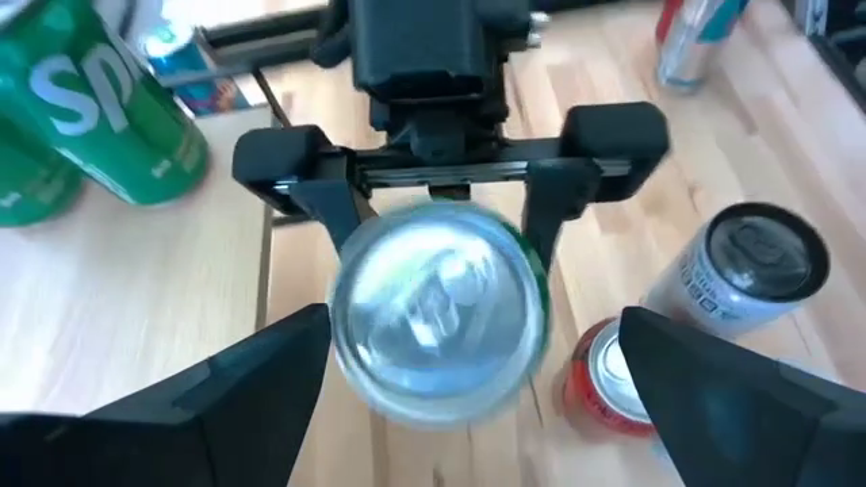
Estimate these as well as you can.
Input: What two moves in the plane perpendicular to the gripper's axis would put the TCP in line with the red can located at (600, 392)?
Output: The alignment correction needed for the red can located at (600, 392) in the gripper's own frame is 2.9 inches to the right and 3.6 inches down.
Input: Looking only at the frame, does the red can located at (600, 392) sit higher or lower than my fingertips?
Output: The red can located at (600, 392) is lower in the frame.
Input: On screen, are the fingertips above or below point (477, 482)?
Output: In the image, the fingertips are above point (477, 482).
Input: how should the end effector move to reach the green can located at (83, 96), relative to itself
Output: The TCP reaches the green can located at (83, 96) after a tool-frame translation of 6.8 inches to the left, 2.1 inches up and 4.5 inches forward.
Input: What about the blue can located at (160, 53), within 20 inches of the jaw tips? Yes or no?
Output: Yes.
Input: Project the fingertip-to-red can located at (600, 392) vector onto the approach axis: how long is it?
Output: The approach-axis offset between the TCP and the red can located at (600, 392) is 3.5 inches.
